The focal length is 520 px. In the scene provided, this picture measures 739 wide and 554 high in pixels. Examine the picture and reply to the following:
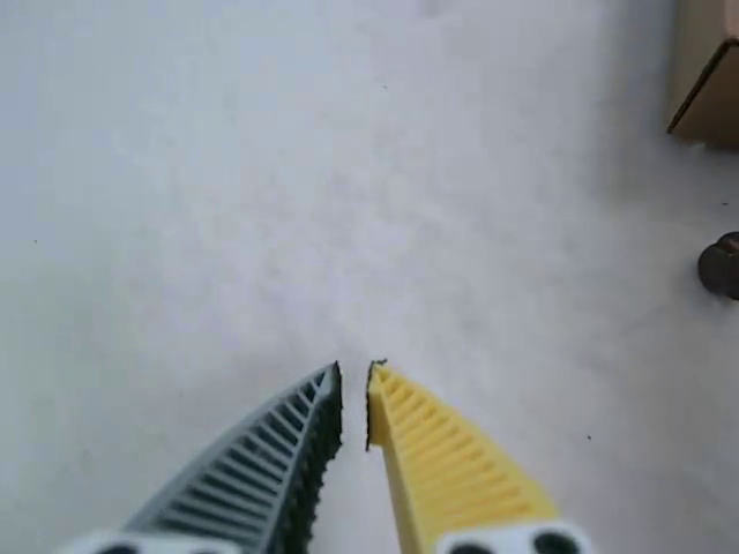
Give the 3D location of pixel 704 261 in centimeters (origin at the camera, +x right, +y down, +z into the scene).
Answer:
(10.9, -0.5, 17.1)

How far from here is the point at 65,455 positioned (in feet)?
0.596

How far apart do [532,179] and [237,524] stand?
158mm

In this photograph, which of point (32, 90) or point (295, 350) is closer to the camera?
point (295, 350)

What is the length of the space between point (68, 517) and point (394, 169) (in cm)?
16.8

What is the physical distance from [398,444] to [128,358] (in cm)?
13.0

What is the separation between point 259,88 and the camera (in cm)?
24.1

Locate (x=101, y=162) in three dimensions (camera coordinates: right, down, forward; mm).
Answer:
(-123, -52, 239)

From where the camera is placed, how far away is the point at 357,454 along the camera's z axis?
16.7 cm

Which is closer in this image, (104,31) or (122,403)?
(122,403)

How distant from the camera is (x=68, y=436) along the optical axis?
0.184m

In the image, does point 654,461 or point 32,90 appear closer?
point 654,461

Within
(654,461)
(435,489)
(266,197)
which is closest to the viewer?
(435,489)

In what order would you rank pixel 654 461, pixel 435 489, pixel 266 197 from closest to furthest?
pixel 435 489 → pixel 654 461 → pixel 266 197

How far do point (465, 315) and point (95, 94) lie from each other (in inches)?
8.40

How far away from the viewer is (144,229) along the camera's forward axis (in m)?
0.218

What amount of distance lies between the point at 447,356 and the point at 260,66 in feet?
0.540

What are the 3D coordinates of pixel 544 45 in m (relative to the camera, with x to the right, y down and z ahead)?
(0.073, -0.098, 0.222)

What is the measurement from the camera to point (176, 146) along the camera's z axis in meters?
0.235

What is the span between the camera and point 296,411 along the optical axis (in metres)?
0.113

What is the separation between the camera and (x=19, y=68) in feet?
0.913

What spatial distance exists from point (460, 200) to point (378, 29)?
0.334ft

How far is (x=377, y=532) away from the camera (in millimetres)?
156
